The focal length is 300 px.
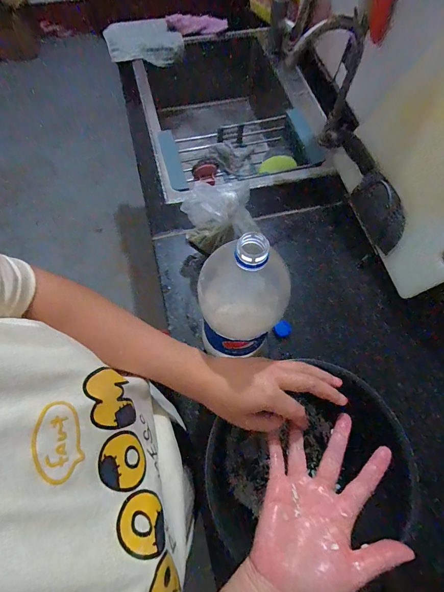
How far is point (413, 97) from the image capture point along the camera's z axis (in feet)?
1.75

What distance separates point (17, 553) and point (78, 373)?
0.10 metres

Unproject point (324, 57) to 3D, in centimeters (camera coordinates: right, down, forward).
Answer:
(25.4, -59.0, 75.3)

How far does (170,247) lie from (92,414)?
1.468 ft

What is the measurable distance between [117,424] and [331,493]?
23.1cm

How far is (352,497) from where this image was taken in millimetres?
308

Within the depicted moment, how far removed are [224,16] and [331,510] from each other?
1205 mm

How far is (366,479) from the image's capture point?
1.021 ft

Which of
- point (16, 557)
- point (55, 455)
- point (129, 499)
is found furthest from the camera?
point (129, 499)

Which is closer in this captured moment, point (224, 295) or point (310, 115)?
point (224, 295)

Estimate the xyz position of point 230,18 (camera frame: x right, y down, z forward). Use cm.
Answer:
(2.7, -84.2, 92.4)

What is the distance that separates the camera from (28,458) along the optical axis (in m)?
0.18

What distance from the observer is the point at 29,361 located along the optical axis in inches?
8.06

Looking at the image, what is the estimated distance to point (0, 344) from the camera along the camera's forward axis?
197 mm

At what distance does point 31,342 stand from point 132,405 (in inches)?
3.94

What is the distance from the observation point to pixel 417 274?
524 mm

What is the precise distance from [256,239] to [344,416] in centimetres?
23.0

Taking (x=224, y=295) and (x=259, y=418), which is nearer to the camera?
(x=259, y=418)

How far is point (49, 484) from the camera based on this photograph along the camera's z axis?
0.605 feet

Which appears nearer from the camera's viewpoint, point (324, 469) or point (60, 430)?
point (60, 430)

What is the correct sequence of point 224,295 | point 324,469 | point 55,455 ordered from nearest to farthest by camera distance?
1. point 55,455
2. point 324,469
3. point 224,295

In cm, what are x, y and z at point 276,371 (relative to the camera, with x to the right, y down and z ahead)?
(5.9, 8.2, 33.0)

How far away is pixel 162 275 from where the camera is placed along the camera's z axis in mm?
614
